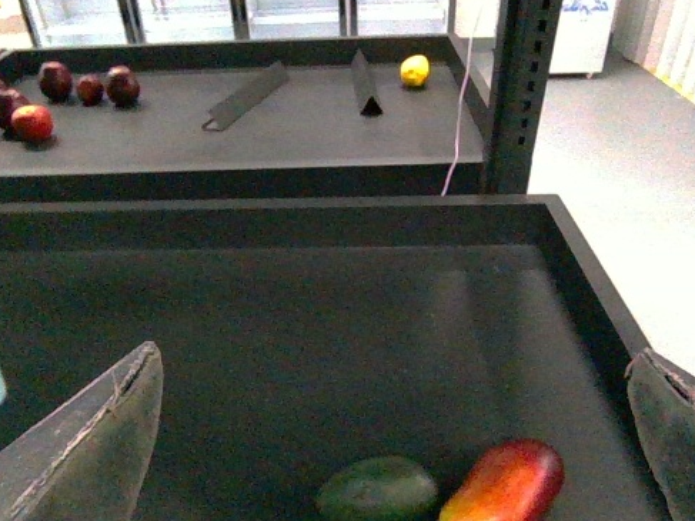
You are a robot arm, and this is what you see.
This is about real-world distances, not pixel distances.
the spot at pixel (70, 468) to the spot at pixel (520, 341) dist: 64.8 centimetres.
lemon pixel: (416, 72)
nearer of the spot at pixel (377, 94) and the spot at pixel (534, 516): The spot at pixel (534, 516).
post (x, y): (528, 32)
